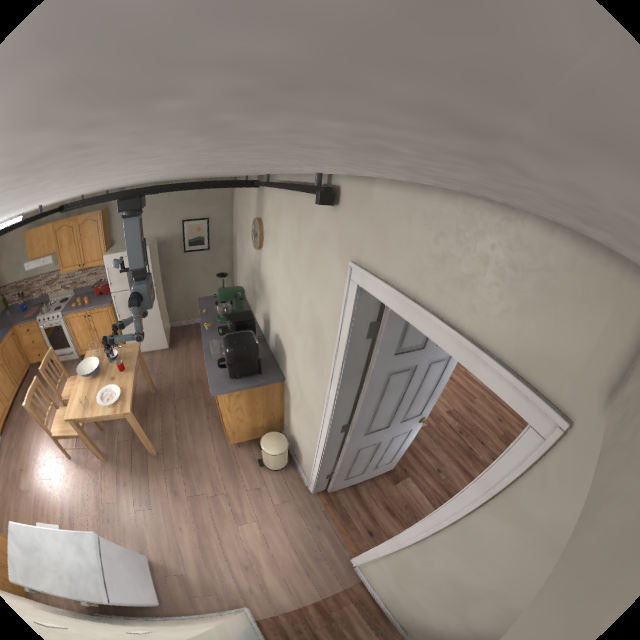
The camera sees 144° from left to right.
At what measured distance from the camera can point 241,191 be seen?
283.0 cm

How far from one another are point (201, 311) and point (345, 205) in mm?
2416

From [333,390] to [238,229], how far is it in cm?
280.1

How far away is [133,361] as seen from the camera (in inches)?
83.18

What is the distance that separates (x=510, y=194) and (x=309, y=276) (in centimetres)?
113.5

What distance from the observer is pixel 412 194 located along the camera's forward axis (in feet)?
2.082

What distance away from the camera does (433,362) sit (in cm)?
138.6

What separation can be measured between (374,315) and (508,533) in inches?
38.10

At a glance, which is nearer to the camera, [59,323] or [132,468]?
[132,468]

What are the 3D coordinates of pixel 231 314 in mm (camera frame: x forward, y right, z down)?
(2213, -802, -50)

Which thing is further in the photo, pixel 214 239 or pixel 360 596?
pixel 214 239

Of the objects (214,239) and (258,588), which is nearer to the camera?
(258,588)

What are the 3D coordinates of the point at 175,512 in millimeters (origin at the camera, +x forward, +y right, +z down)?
(1550, -1289, 1717)

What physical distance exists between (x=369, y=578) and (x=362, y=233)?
90.41 inches

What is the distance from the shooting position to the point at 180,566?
112.7cm

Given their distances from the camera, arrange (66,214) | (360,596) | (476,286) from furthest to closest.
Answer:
(66,214) → (360,596) → (476,286)

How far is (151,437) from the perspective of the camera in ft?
7.077

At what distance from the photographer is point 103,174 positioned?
372 mm

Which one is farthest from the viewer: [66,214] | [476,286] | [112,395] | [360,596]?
[66,214]

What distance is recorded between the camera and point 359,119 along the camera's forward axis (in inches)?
5.12

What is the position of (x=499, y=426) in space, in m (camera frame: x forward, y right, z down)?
(2.723, 2.509, 1.489)

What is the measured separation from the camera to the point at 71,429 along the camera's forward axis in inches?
58.29

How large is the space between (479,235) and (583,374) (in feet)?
1.246
